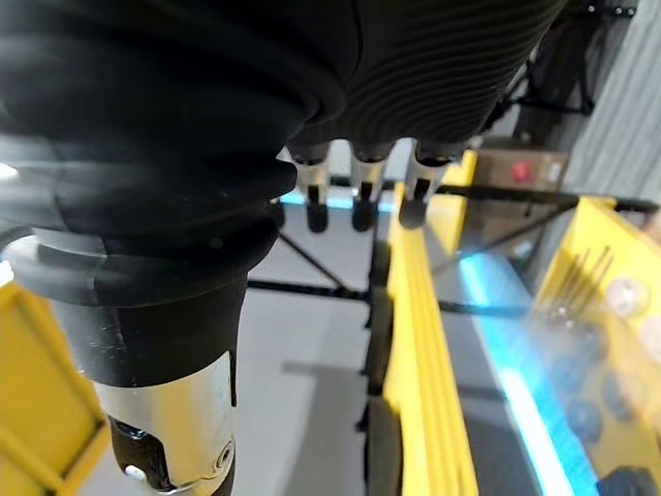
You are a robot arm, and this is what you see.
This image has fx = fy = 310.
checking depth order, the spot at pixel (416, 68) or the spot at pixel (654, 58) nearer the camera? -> spot at pixel (416, 68)
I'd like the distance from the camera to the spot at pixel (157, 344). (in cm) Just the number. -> 6.2
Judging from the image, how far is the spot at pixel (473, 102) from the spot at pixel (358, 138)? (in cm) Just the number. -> 3.4
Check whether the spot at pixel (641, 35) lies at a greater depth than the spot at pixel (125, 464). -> Yes
